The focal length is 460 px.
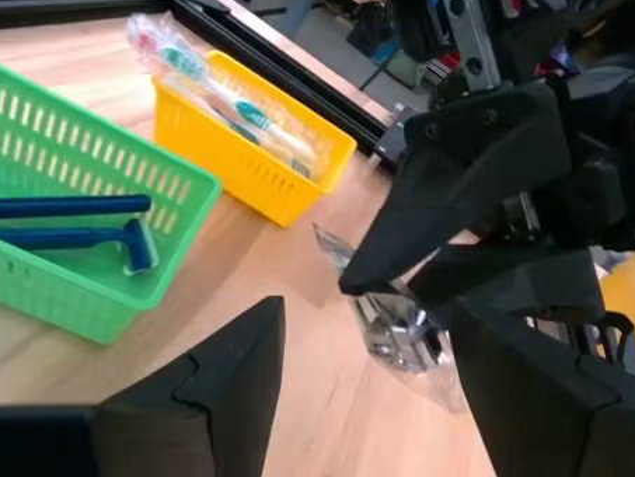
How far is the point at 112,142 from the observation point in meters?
0.271

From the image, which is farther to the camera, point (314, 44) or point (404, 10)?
point (314, 44)

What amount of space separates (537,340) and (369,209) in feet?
1.272

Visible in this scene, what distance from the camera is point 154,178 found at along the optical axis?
0.280 metres

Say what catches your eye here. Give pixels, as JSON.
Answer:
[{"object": "clear wrapper", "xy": [398, 334]}]

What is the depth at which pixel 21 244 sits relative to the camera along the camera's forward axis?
23.7cm

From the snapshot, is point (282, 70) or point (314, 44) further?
point (314, 44)

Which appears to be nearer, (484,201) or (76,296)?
(484,201)

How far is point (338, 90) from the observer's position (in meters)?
0.597

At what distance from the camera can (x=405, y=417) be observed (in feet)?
0.981

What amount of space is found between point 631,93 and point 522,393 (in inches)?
4.88

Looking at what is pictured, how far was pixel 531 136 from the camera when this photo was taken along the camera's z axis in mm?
134

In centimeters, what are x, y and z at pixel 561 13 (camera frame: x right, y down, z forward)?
(7.4, -6.8, 13.4)

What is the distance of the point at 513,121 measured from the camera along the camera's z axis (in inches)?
5.43

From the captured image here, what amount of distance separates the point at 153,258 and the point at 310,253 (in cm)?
13.5

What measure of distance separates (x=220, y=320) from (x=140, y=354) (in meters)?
0.053

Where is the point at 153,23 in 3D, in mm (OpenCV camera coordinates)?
(-113, -148, 315)

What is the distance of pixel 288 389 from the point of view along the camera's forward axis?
270mm
